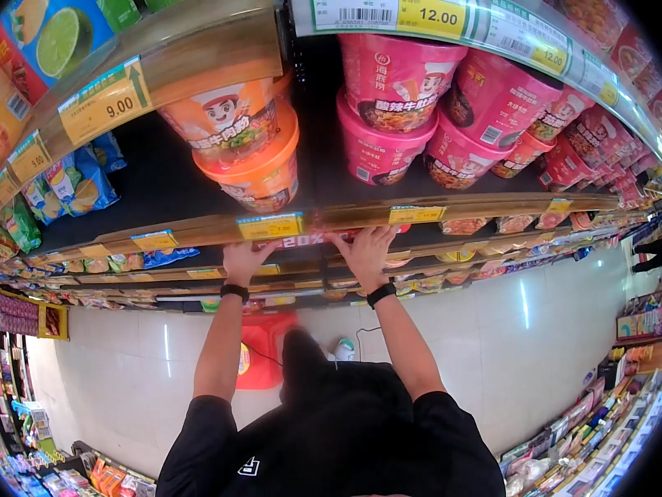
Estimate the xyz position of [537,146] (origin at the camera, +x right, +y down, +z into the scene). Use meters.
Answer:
(0.297, -0.140, 0.249)

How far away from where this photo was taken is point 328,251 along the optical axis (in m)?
0.575

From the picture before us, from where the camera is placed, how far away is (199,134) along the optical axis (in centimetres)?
16.1

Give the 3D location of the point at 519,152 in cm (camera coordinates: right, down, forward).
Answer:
(27.5, -13.5, 27.0)

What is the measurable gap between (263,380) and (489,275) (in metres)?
1.322

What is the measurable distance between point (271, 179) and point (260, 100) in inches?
3.64

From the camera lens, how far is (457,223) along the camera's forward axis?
53.9 centimetres

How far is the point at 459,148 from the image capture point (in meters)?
0.250

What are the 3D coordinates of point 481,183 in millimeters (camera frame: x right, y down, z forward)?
(255, -106, 362)

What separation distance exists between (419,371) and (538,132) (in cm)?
42.6

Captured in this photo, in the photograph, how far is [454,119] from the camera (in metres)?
0.230

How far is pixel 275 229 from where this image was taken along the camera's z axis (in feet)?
1.117

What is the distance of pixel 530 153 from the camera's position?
0.859ft

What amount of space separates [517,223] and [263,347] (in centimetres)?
98.8

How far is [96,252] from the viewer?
369 mm

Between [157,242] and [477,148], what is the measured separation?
46.4 cm

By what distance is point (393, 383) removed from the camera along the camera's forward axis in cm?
54.7

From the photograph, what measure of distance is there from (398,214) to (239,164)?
0.725 feet
